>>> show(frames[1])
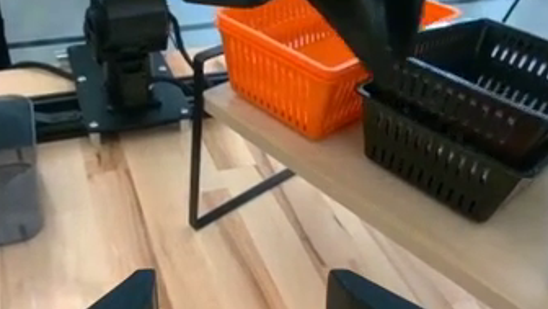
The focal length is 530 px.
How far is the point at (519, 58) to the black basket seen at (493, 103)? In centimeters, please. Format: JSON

{"answer_cm": 14}

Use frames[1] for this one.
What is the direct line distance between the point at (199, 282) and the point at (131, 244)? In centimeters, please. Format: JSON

{"answer_cm": 8}

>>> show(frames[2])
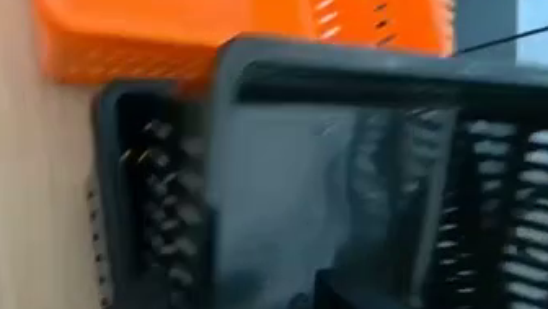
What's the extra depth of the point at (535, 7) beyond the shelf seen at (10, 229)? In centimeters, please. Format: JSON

{"answer_cm": 244}

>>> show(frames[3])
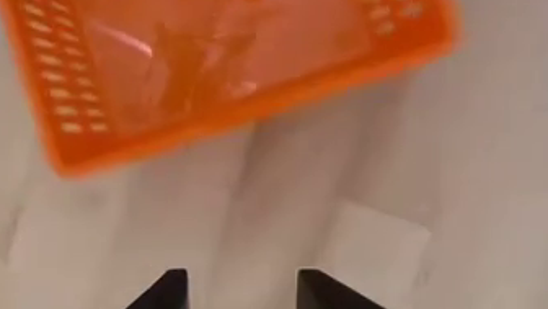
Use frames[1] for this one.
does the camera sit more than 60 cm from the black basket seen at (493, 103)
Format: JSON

{"answer": false}

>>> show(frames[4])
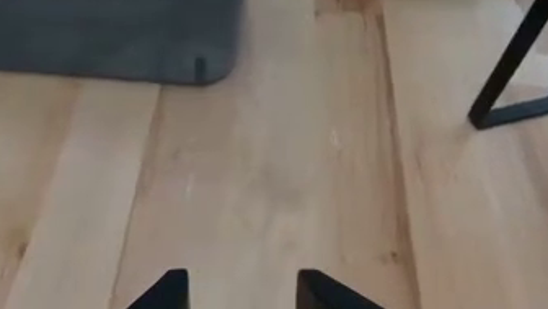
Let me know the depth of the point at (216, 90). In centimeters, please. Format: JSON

{"answer_cm": 32}

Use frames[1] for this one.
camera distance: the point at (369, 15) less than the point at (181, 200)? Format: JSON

{"answer": true}

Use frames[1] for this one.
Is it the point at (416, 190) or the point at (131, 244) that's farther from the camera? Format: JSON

{"answer": "point at (131, 244)"}

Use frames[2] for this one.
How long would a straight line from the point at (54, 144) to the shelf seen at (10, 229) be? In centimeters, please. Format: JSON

{"answer_cm": 3}

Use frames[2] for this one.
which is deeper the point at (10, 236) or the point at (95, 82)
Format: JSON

{"answer": "point at (95, 82)"}

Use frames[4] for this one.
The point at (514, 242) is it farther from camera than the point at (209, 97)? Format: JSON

{"answer": false}

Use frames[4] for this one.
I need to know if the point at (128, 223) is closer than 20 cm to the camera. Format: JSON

{"answer": false}

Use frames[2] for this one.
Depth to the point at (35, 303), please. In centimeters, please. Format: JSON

{"answer_cm": 16}

